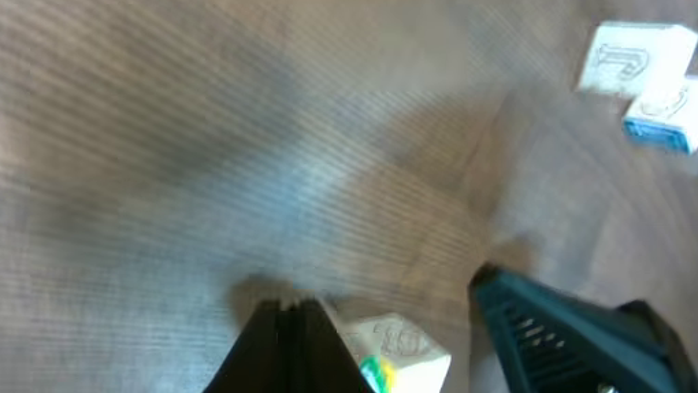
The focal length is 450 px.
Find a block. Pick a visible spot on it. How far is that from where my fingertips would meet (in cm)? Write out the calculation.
Where the fingertips would meet: at (290, 321), depth ≈ 9.5 cm
Block: at (641, 52), depth ≈ 18.4 cm
Ahead = object depth - fingertip depth = 18.4 - 9.5 = 8.9 cm
Right of the fingertips ≈ 14.6 cm
Down from the fingertips ≈ -8.0 cm
Distance = √(ahead² + right² + down²) = √(8.9² + 14.6² + (-8.0)²) = 18.9 cm
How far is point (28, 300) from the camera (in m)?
0.10
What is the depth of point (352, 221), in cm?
15.3
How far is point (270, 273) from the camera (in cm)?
14.0
